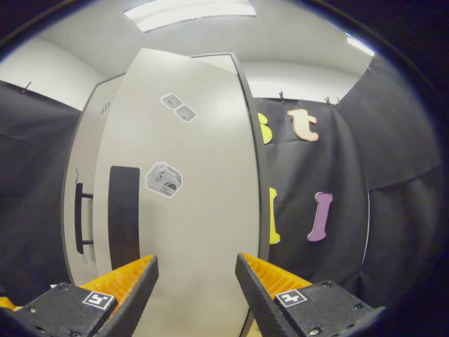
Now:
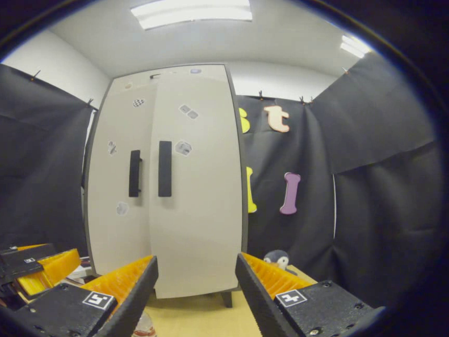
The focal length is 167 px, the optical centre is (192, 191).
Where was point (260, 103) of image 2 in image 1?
[282, 106]
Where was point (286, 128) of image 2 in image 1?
[314, 136]
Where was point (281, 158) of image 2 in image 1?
[310, 174]
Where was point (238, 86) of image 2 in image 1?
[255, 87]
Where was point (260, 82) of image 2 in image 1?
[282, 84]
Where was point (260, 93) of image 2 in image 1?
[281, 95]
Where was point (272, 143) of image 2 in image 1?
[299, 155]
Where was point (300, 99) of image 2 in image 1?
[326, 100]
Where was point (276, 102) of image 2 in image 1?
[300, 104]
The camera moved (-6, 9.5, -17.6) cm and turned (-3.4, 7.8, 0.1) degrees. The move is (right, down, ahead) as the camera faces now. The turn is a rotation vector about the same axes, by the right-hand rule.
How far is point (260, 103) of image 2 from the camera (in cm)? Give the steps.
Same point in image 1: (282, 106)
Lens distortion: too large to triangulate
Depth by eye ≈ 106.3 cm
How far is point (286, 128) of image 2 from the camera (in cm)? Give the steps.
Same point in image 1: (314, 136)
Lens distortion: too large to triangulate
Depth by eye ≈ 96.7 cm
